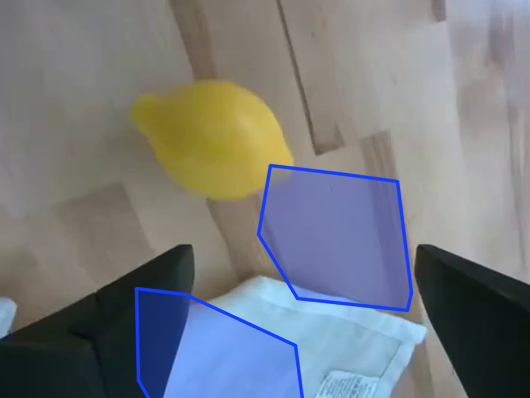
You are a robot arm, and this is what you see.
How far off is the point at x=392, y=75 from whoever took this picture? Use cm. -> 18.2 centimetres.
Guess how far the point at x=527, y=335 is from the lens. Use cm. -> 6.5 centimetres.
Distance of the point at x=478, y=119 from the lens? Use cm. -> 20.4 centimetres.
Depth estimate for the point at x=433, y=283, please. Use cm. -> 9.6 centimetres.
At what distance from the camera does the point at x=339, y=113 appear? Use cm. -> 17.9 centimetres.
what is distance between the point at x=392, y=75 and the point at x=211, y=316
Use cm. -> 14.7 centimetres.
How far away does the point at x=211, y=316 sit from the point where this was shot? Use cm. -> 16.9 centimetres.
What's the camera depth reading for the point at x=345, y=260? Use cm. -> 20.1 centimetres.
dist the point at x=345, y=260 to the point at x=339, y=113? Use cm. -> 7.9 centimetres.
